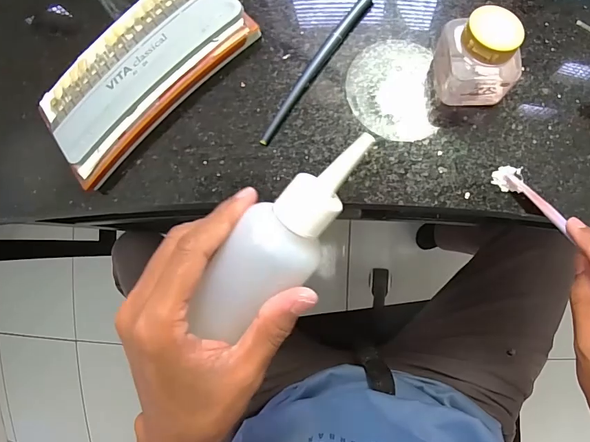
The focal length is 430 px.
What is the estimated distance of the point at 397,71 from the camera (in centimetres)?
25.6

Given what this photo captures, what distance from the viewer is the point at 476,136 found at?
24.6cm

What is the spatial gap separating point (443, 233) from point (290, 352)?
434mm

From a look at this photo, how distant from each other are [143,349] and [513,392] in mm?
453

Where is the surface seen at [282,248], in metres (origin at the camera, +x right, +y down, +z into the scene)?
(-0.006, 0.013, 0.199)

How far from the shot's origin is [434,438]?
1.042 feet

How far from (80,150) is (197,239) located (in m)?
0.13

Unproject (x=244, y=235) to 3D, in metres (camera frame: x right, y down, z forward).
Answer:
(-0.024, 0.007, 0.203)

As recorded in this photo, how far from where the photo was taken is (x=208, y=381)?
197 millimetres

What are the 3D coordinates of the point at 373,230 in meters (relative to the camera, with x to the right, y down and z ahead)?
(0.183, 0.021, 0.979)

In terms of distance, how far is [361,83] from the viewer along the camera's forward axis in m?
0.26

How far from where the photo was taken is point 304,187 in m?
0.20

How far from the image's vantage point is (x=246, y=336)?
203 mm

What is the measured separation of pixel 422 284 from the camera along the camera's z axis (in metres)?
0.98

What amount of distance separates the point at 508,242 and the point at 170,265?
0.49 m

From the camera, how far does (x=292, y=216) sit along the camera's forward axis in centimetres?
19.8
